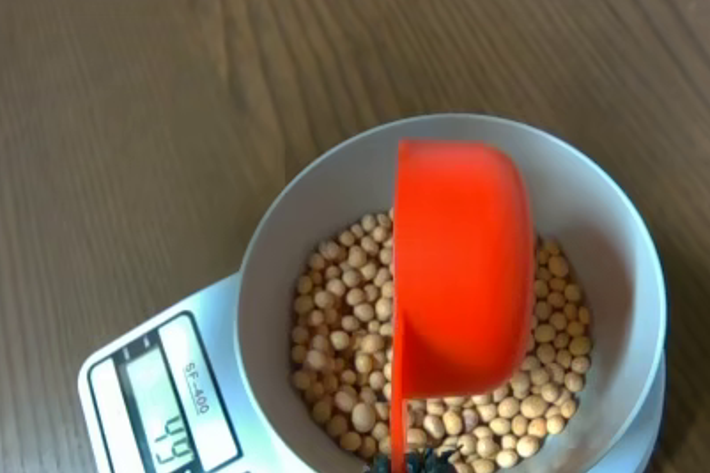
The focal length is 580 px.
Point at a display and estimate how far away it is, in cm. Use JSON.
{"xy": [160, 417], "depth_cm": 23.1}
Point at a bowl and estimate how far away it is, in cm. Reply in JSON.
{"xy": [585, 213], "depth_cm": 17.7}
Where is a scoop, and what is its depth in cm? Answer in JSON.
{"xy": [463, 218], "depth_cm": 12.2}
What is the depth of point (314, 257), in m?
0.195
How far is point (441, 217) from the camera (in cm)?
12.2
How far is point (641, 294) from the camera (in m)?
0.158
